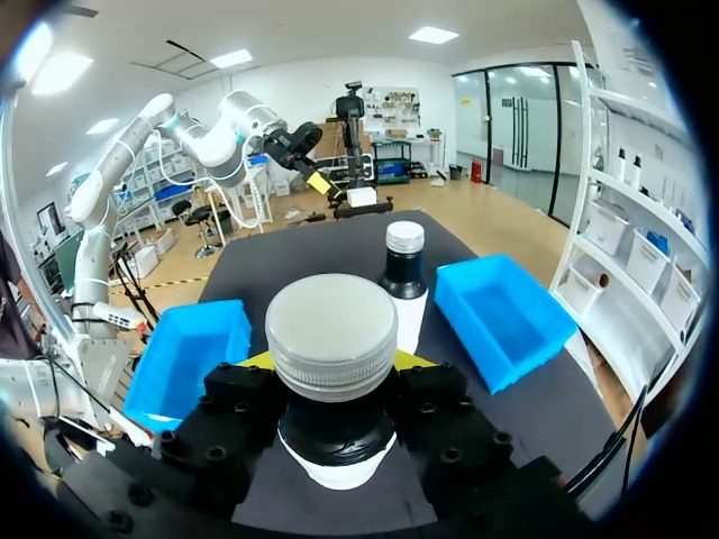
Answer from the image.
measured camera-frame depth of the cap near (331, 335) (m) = 0.07
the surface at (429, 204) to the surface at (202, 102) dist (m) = 4.25
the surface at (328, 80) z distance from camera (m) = 3.26
